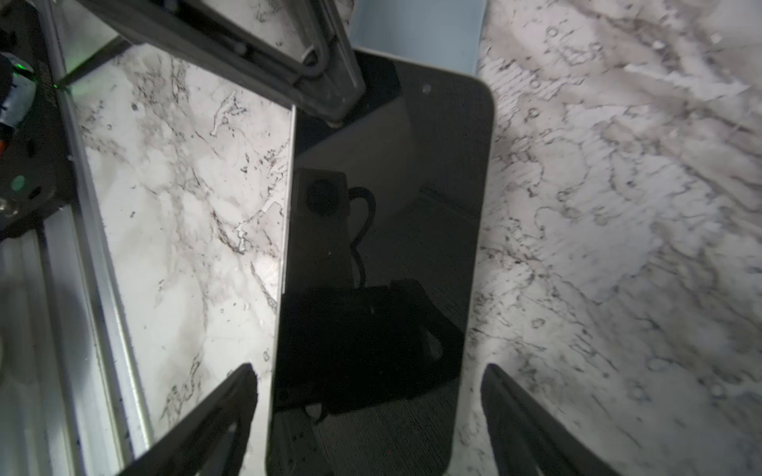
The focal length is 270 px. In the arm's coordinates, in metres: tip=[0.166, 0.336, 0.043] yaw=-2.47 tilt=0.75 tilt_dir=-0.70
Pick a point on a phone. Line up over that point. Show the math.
Phone: at (363, 365)
Where the gripper would land: (371, 375)
Gap right in the picture ≈ -0.003 m
Gap up in the picture ≈ 0.003 m
Picture right, in the arm's axes = (cos(yaw), sin(yaw)) = (cos(-2.47), sin(-2.47)) = (-0.783, -0.622)
Picture up, in the arm's axes = (-sin(yaw), cos(yaw)) = (0.622, -0.783)
Move = gap right × picture right + gap up × picture up = -0.003 × (-0.783, -0.622) + 0.003 × (0.622, -0.783) = (0.004, 0.000) m
New position = tip + move = (0.166, 0.336) + (0.004, 0.000) = (0.170, 0.336) m
Length of the move = √(0.004² + 0.000²) = 0.004 m
Lined up before the move (within 0.02 m)? 0.004 < 0.02, so yes
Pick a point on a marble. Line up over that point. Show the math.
Marble: at (617, 303)
Where the gripper would land: (371, 375)
Gap right in the picture ≈ 0.103 m
Gap up in the picture ≈ 0.025 m
Picture right, in the arm's axes = (cos(yaw), sin(yaw)) = (cos(-2.47), sin(-2.47)) = (-0.783, -0.622)
Picture up, in the arm's axes = (-sin(yaw), cos(yaw)) = (0.622, -0.783)
Move = gap right × picture right + gap up × picture up = 0.103 × (-0.783, -0.622) + 0.025 × (0.622, -0.783) = (-0.065, -0.084) m
New position = tip + move = (0.166, 0.336) + (-0.065, -0.084) = (0.101, 0.252) m
Length of the move = √((-0.065)² + (-0.084)²) = 0.106 m
Lined up before the move (within 0.02 m)? 0.106 ≥ 0.02, so no
